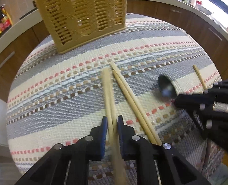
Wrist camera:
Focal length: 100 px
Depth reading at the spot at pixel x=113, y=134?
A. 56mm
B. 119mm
B. 119mm
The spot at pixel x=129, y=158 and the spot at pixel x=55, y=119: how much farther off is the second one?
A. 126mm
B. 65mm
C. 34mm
B. 65mm
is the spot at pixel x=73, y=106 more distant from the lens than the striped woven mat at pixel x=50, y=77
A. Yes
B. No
B. No
